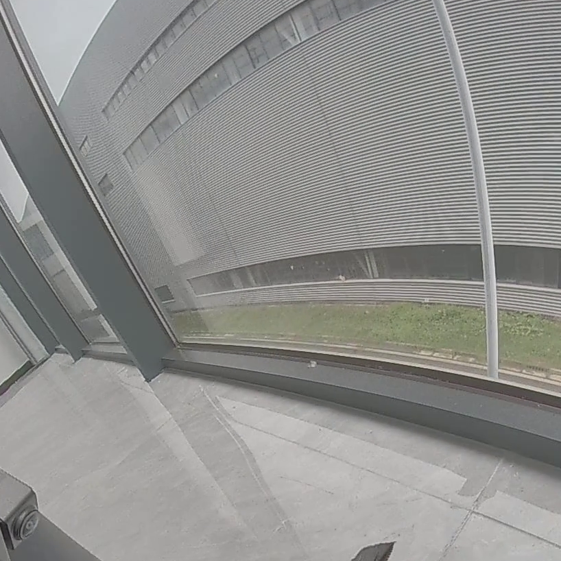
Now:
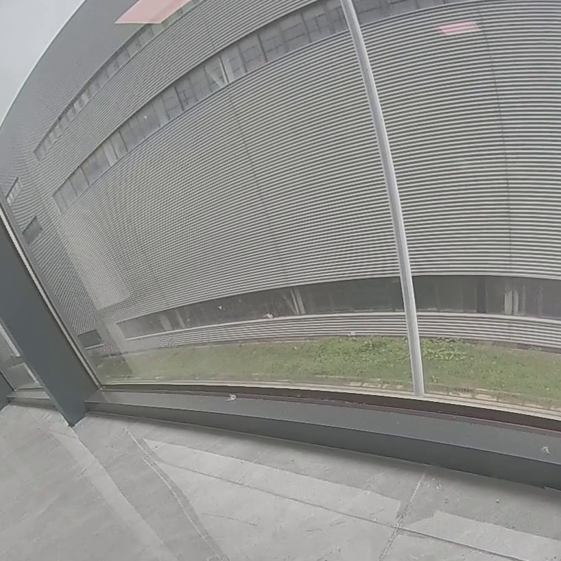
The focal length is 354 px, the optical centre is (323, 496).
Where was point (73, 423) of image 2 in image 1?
[150, 378]
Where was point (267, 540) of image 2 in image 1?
[343, 508]
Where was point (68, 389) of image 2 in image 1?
[144, 343]
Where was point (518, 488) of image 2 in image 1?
out of view
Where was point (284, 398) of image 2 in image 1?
[365, 368]
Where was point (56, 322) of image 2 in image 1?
[136, 280]
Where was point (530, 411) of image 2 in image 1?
out of view
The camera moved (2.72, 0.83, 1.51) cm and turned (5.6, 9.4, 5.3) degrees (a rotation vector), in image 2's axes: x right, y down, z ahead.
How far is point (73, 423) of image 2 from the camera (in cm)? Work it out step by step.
Match in image 1: (150, 378)
Lens distortion: too large to triangulate
Estimated depth ≈ 105.0 cm
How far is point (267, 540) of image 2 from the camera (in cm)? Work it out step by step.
Match in image 1: (343, 508)
Lens distortion: small
Without the rotation = (343, 508) rotated by (-5.6, -9.4, -5.3) degrees = (287, 544)
Shift in x = 287 - 267 = 20 px
Pixels from centre = 287 - 323 = -36 px
Depth = (focal length × move right - pixels from centre × move ahead) / shift = (354 × 2.72 - (-36) × 1.51) / 20 = (962.88 - (-54.36)) / 20 = 1017.24 / 20 = 50.9 cm
